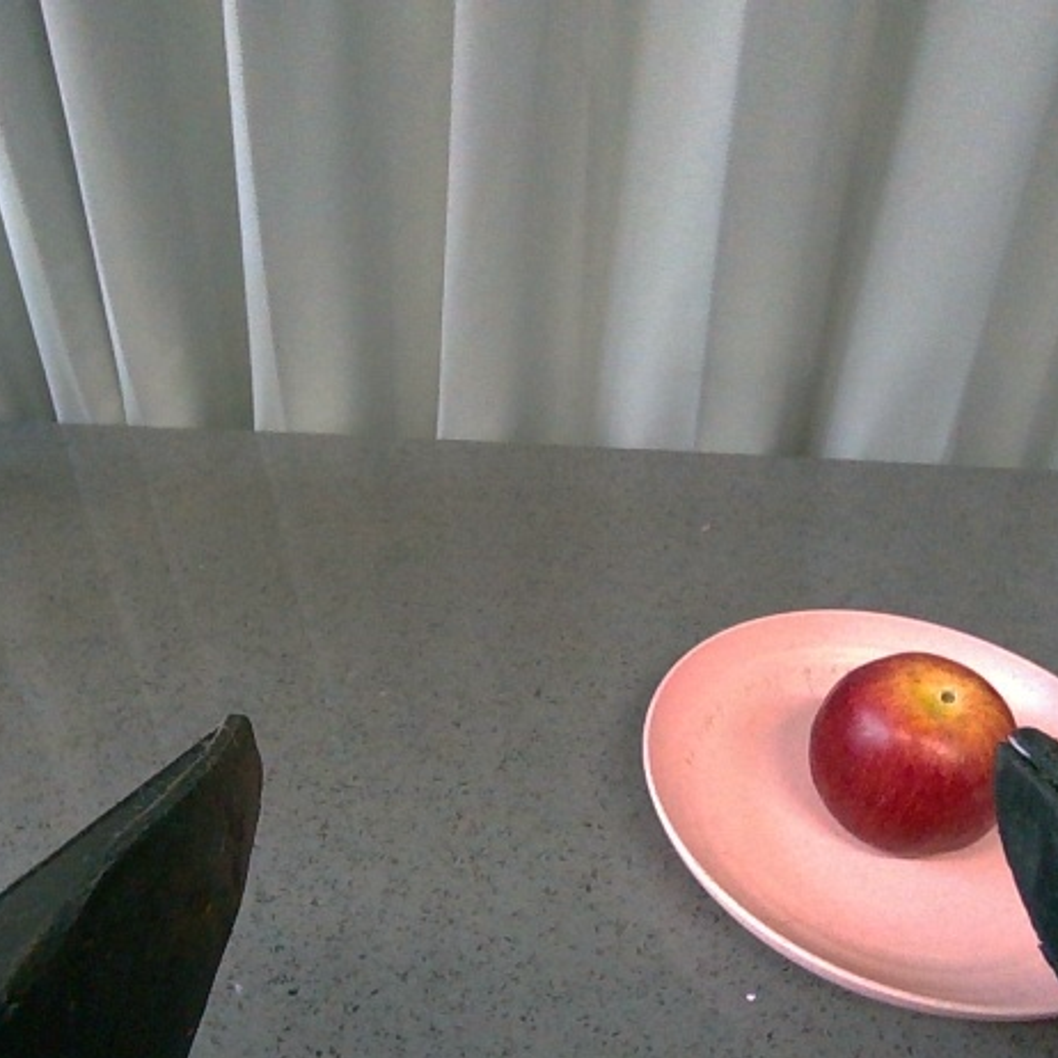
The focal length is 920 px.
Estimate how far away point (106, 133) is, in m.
0.62
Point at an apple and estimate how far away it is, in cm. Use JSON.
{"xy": [908, 747], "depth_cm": 34.9}
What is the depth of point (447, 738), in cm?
44.6
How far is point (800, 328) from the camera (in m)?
0.69
